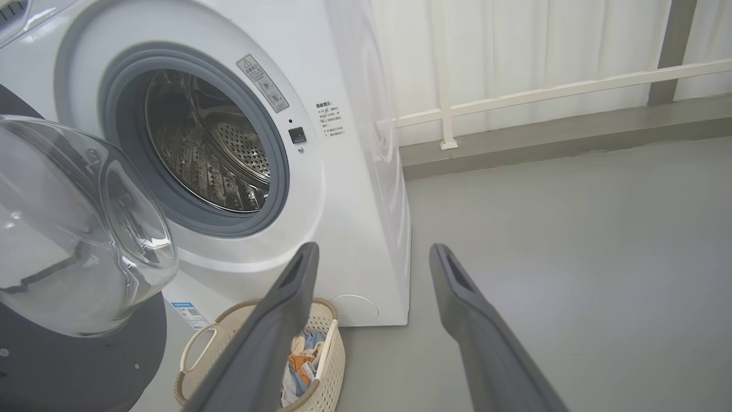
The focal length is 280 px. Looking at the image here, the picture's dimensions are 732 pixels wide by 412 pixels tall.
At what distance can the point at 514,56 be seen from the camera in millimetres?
1002

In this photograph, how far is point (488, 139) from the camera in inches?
45.86

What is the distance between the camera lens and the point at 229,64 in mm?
362

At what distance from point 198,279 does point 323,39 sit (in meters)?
0.541

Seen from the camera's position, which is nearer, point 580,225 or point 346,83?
point 346,83

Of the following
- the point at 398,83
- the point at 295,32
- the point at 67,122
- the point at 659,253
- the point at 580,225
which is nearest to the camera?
the point at 295,32

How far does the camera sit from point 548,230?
2.456 ft

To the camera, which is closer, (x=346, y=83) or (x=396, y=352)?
(x=346, y=83)

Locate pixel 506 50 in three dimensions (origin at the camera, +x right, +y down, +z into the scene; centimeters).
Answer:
(51.5, -56.6, 99.5)

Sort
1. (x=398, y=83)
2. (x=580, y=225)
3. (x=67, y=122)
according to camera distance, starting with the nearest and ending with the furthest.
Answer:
(x=67, y=122) < (x=580, y=225) < (x=398, y=83)

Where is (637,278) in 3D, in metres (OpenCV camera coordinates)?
(0.570, 0.150, 0.563)

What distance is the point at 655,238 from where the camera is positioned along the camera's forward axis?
634 mm

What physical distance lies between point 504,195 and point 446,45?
581 millimetres

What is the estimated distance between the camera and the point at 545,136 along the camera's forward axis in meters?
1.092

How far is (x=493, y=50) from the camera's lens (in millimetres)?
1003

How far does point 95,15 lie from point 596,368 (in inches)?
35.64

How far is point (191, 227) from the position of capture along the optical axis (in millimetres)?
531

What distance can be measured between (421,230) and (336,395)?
0.520 meters

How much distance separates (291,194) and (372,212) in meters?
0.139

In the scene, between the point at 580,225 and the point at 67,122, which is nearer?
the point at 67,122

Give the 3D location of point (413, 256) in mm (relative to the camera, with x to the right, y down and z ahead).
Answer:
(136, 141, 785)

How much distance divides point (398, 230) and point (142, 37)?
0.506m

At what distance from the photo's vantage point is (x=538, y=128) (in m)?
1.151
